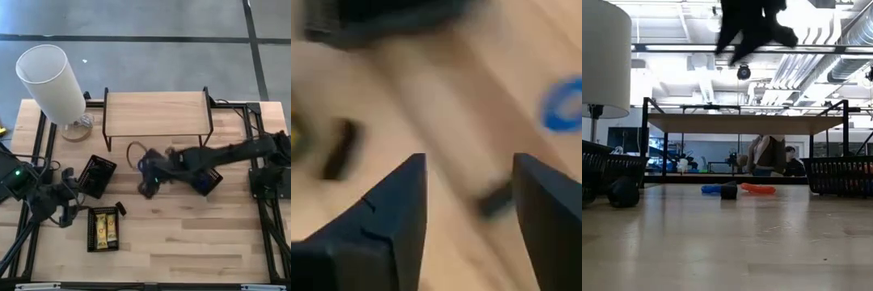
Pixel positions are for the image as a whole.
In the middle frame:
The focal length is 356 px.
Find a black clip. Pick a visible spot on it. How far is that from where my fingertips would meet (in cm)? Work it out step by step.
Where the fingertips would meet: pixel (477, 164), depth ≈ 10.9 cm
Black clip: pixel (339, 146), depth ≈ 30.4 cm
Ahead = object depth - fingertip depth = 30.4 - 10.9 = 19.5 cm
Right of the fingertips ≈ -9.9 cm
Down from the fingertips ≈ 1.7 cm
Distance = √(ahead² + right² + down²) = √(19.5² + (-9.9)² + 1.7²) = 21.9 cm
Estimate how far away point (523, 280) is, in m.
0.263
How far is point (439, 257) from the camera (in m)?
0.275
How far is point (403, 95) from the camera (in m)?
0.316
